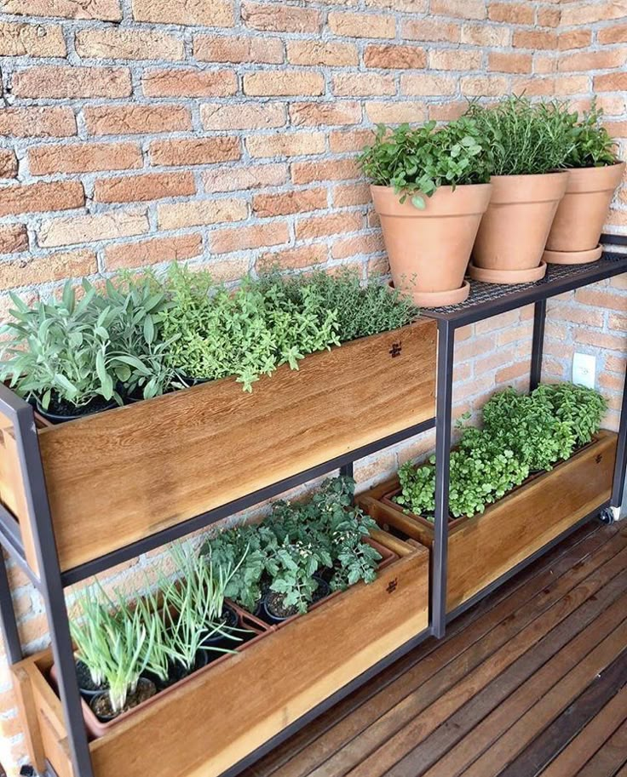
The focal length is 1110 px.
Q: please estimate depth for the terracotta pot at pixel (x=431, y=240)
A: Around 228.3 cm
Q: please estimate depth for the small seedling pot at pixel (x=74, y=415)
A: Around 182.9 cm
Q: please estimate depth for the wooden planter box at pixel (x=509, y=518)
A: Around 262.2 cm
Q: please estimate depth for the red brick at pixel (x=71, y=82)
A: Around 199.4 cm
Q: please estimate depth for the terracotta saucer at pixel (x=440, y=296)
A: Around 232.9 cm
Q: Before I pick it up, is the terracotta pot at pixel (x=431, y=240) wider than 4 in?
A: Yes
